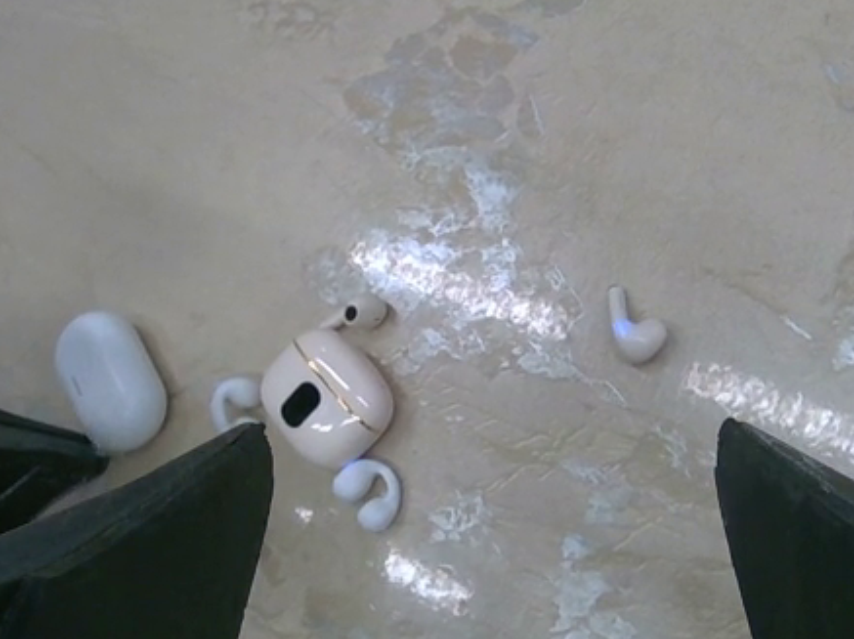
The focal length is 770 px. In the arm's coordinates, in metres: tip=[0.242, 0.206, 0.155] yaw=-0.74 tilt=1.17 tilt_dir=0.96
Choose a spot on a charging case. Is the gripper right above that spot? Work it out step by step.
Charging case: at (329, 401)
Where the gripper would land: (612, 495)
Offset right in the image ≈ -0.102 m
Offset up in the image ≈ 0.035 m
Image right, in the arm's axes = (cos(yaw), sin(yaw)) = (cos(-0.74), sin(-0.74)) = (0.738, -0.674)
Image up, in the arm's axes = (-sin(yaw), cos(yaw)) = (0.674, 0.738)
Move = offset right · image right + offset up · image up = -0.102 · (0.738, -0.674) + 0.035 · (0.674, 0.738) = (-0.052, 0.095) m
Target = tip + move = (0.242, 0.206) + (-0.052, 0.095) = (0.190, 0.301) m
Distance to move = √((-0.052)² + 0.095²) = 0.108 m
Lined up (within 0.02 m)? 0.108 ≥ 0.02, so no
